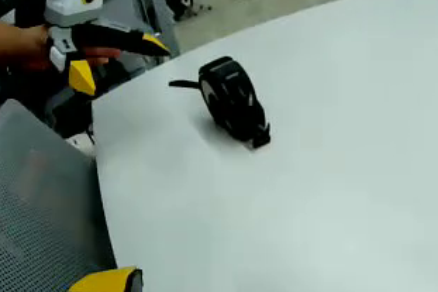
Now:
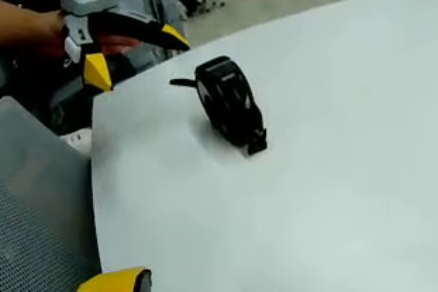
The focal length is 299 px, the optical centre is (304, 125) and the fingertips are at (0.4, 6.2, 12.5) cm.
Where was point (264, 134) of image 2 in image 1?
[267, 129]
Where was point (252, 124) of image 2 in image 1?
[256, 120]
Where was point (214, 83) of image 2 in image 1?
[219, 82]
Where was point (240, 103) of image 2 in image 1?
[244, 100]
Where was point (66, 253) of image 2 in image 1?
[77, 251]
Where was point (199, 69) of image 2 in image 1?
[203, 69]
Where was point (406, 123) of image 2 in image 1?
[401, 116]
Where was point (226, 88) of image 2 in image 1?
[230, 86]
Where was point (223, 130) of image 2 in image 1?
[227, 126]
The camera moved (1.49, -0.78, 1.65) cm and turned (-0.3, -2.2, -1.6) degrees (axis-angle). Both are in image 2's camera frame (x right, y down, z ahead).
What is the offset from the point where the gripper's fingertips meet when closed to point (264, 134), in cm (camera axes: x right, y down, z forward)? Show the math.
Same point in image 1: (267, 129)
Lens distortion: small
Corrected for the turn = (267, 129) rotated by (0.3, 2.2, 1.6) degrees = (279, 127)
Shift in x = 279 - 264 = 15 px
Pixels from centre = 279 - 304 = -25 px
Depth = (focal length * move right - pixels from centre * move ahead) / shift = (299 * 1.49 - (-25) * 1.65) / 15 = (445.51 - (-41.25)) / 15 = 486.76 / 15 = 32.5 cm
Right of the camera = (x - centre x) * depth / focal length = (264 - 304) * 32.5 / 299 = -4.3 cm
Down from the camera = (y - centre y) * depth / focal length = (134 - 125) * 32.5 / 299 = 1.0 cm
From the fingertips = (right, down, depth) - fingertips = (-4.3, 1.0, 32.5) - (0.4, 6.2, 12.5) = (-4.7, -5.2, 20.0) cm
Is that point where the fingertips would close? no
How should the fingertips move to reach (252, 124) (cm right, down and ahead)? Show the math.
Same point in image 1: (256, 120)
Lens distortion: small
Corrected for the turn = (256, 120) rotated by (0.3, 2.2, 1.6) degrees = (268, 117)
Shift in x = 268 - 252 = 16 px
Pixels from centre = 268 - 304 = -36 px
Depth = (focal length * move right - pixels from centre * move ahead) / shift = (299 * 1.49 - (-36) * 1.65) / 16 = (445.51 - (-59.4)) / 16 = 504.91 / 16 = 31.6 cm
Right of the camera = (x - centre x) * depth / focal length = (252 - 304) * 31.6 / 299 = -5.5 cm
Down from the camera = (y - centre y) * depth / focal length = (124 - 125) * 31.6 / 299 = -0.1 cm
From the fingertips = (right, down, depth) - fingertips = (-5.5, -0.1, 31.6) - (0.4, 6.2, 12.5) = (-5.9, -6.3, 19.1) cm
Is that point where the fingertips would close? no
